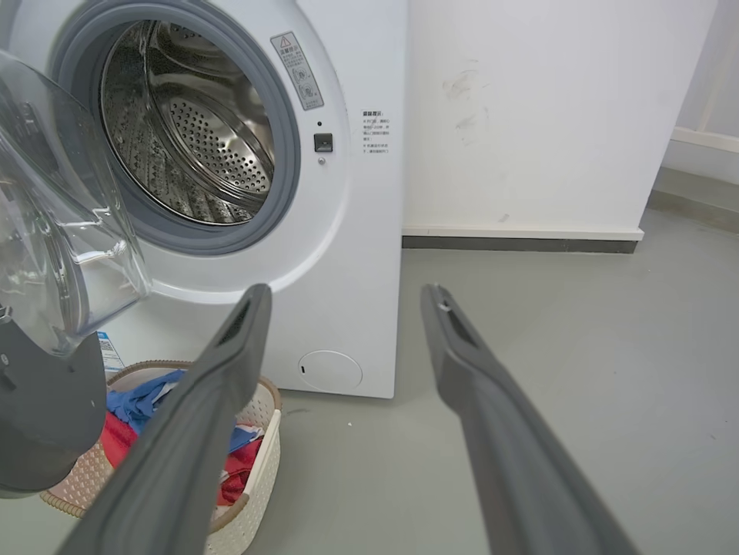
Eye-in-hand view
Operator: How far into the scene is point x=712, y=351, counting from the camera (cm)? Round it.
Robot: 83
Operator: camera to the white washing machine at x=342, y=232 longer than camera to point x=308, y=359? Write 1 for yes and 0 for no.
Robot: 0
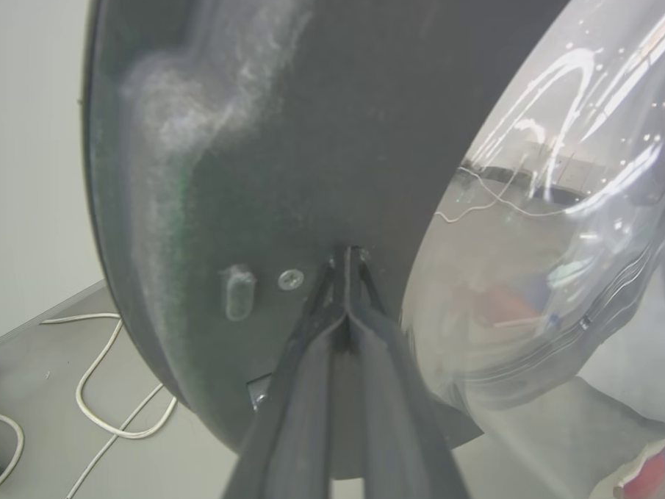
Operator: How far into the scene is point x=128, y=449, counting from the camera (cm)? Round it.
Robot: 61
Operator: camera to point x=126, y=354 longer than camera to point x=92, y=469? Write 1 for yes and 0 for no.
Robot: 1
